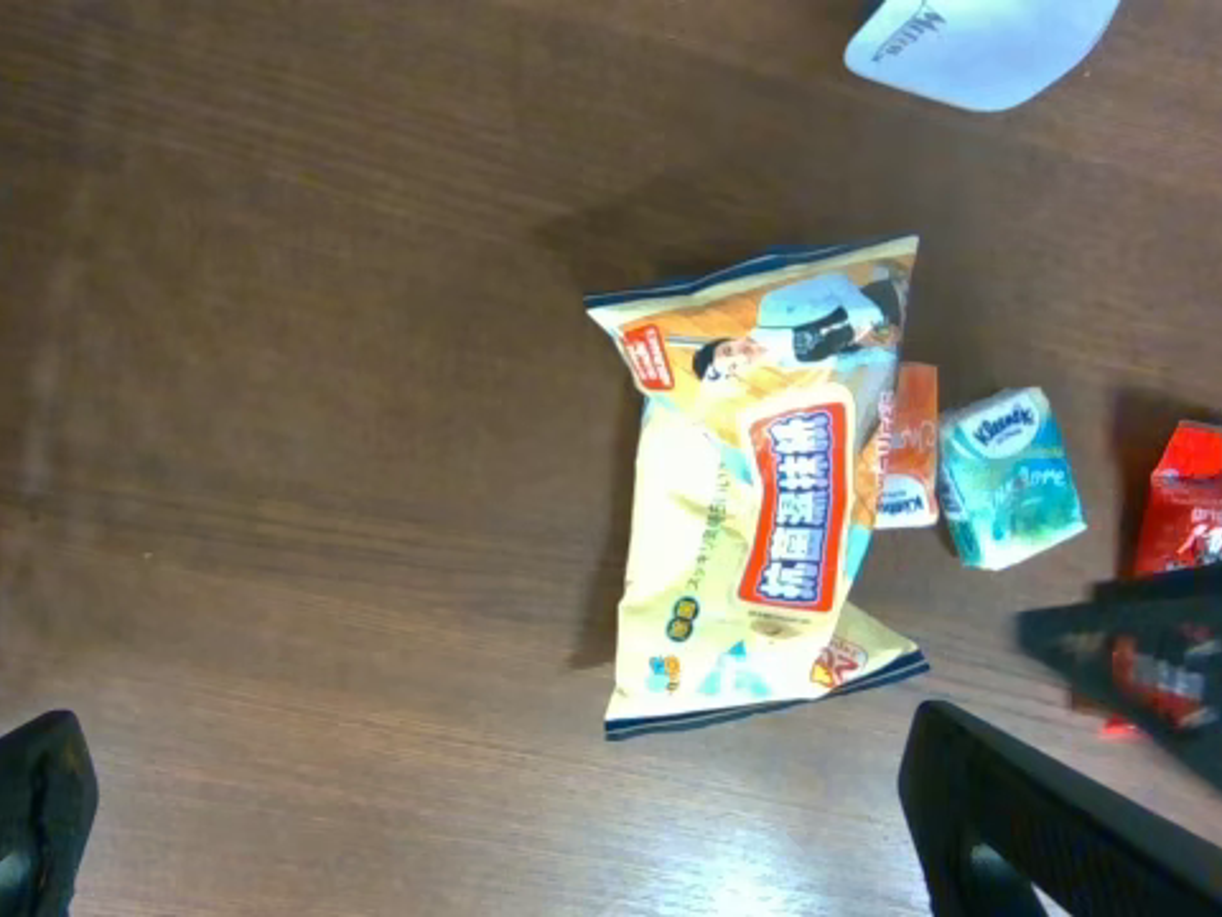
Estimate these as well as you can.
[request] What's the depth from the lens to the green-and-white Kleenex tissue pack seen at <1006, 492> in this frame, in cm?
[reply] approximately 38.0 cm
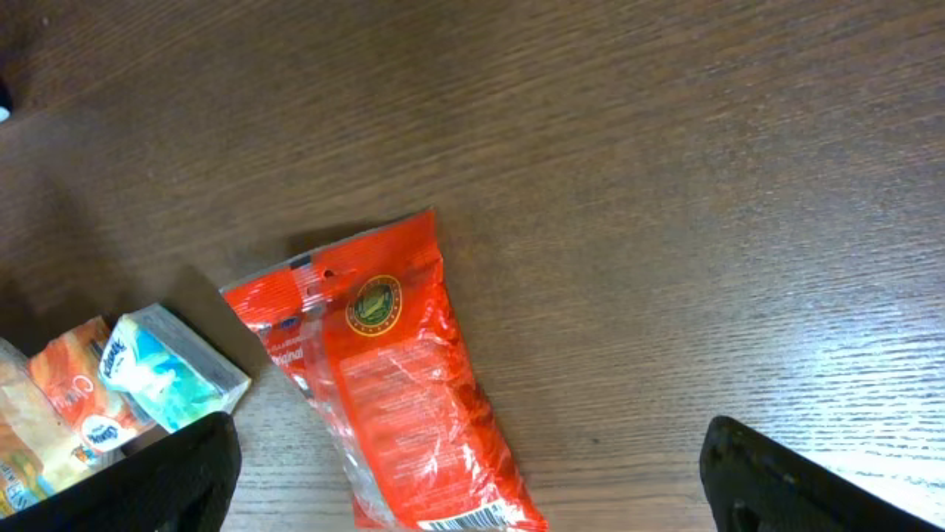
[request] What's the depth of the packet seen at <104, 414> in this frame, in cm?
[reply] approximately 28.3 cm
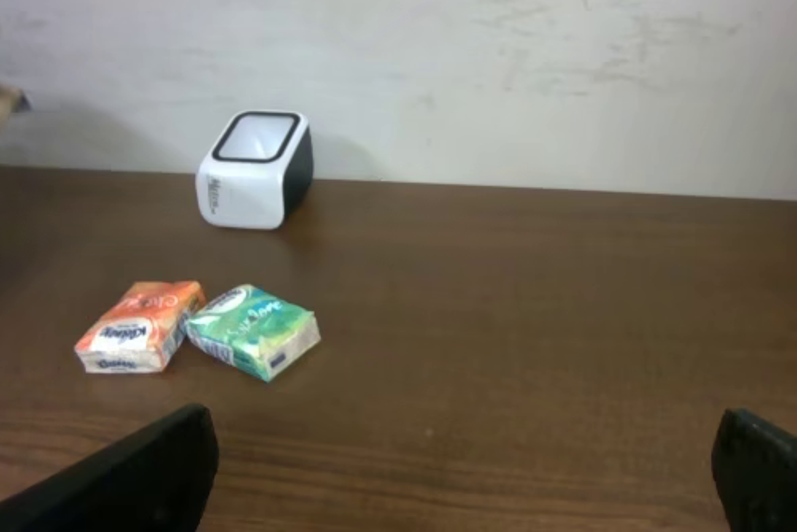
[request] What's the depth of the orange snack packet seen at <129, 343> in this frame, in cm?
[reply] approximately 33.1 cm
